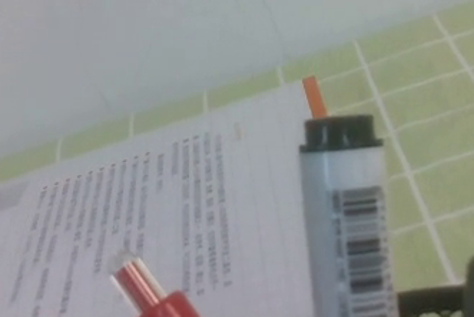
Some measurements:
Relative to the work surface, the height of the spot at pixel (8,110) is 0.03 meters.
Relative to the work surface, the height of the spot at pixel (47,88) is 0.03 meters.
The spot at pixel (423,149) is 0.00 meters above the work surface.
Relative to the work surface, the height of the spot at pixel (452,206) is 0.00 meters.
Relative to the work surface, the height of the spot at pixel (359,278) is 0.11 meters.
